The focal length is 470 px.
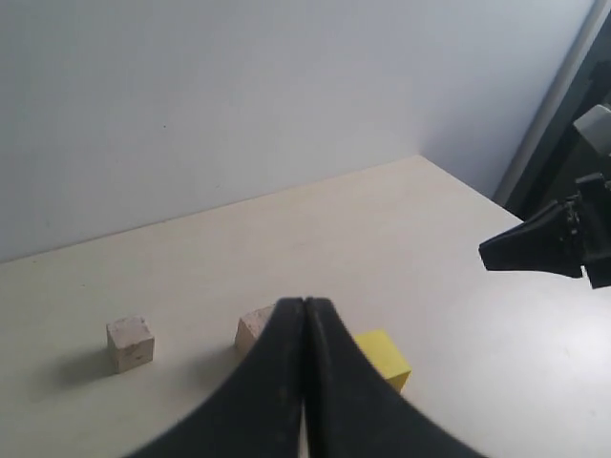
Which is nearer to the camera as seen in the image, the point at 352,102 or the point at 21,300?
the point at 21,300

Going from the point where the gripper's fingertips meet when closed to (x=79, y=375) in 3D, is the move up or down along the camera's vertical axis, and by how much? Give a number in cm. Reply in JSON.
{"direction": "down", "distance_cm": 14.7}

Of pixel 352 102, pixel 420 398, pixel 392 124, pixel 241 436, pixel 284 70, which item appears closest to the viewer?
pixel 241 436

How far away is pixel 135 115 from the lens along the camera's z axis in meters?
0.612

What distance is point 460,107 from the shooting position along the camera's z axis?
1.123 meters

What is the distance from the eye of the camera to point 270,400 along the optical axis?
7.3 centimetres

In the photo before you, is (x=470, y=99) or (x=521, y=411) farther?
(x=470, y=99)

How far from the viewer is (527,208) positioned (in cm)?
198.4

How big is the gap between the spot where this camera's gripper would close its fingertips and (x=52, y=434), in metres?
0.451

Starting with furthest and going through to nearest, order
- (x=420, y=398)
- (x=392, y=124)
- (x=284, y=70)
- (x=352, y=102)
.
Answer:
(x=392, y=124), (x=352, y=102), (x=284, y=70), (x=420, y=398)

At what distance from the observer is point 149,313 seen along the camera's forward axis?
0.590 m

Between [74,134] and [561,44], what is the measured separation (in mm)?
1240

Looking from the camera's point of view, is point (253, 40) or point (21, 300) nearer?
point (21, 300)

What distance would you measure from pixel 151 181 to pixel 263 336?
0.631m

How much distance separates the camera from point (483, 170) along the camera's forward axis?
141.6 cm

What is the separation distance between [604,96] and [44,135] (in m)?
1.894

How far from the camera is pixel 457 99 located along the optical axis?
109.4 cm

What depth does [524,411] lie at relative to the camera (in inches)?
22.86

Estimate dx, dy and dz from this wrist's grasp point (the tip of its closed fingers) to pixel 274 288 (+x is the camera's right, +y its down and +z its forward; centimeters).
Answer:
(-4.3, 8.4, 54.8)

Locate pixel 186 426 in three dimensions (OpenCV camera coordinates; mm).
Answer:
(-16, 30, 65)

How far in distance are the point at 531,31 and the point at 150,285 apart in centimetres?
103.9

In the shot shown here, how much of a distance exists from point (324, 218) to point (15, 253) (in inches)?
18.34

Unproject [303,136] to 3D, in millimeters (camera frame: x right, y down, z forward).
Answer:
(-1, -126, 834)

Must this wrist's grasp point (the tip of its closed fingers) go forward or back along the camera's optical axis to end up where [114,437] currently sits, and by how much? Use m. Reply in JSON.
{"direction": "forward", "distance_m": 0.342}

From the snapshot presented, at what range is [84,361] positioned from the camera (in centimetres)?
52.1

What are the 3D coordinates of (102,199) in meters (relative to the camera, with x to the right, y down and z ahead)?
(-0.276, -0.011, 0.650)

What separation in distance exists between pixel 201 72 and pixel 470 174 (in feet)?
3.177
